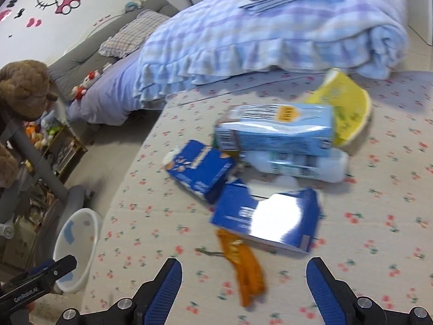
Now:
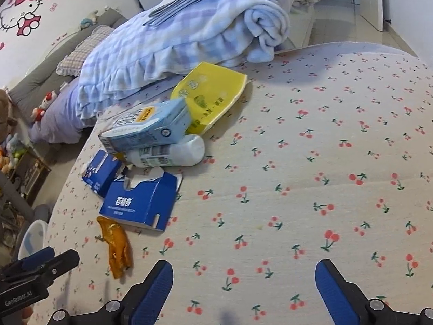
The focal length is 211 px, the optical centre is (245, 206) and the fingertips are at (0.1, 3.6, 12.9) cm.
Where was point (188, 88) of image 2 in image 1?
[330, 95]
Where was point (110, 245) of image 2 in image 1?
[236, 265]
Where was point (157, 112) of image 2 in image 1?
[308, 117]
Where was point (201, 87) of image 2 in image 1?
[341, 97]
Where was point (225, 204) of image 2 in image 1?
[376, 231]
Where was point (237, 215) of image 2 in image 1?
[389, 244]
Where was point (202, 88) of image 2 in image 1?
[342, 98]
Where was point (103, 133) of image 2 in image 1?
[222, 124]
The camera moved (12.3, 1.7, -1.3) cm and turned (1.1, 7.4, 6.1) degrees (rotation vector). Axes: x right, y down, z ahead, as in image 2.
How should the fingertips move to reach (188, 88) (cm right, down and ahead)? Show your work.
Match in image 1: (330, 95)
Lens distortion: too large to triangulate
Estimated depth ≈ 22.0 cm
Right of the camera ≈ -6.8 cm
Down from the camera ≈ -14.3 cm
Offset = (right, down, depth) - fingertips = (-6.8, -14.3, 22.0) - (0.1, 3.6, 12.9) = (-6.9, -17.9, 9.1) cm
If I closed now, would that point be between the fingertips? no
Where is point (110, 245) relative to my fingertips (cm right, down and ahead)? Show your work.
Match in image 1: (236, 265)
Lens distortion: too large to triangulate
Estimated depth ≈ 19.4 cm
Right of the camera ≈ -14.7 cm
Down from the camera ≈ 4.2 cm
Offset = (right, down, depth) - fingertips = (-14.7, 4.2, 19.4) - (0.1, 3.6, 12.9) = (-14.8, 0.6, 6.5) cm
If I closed now, would that point be between the fingertips? no
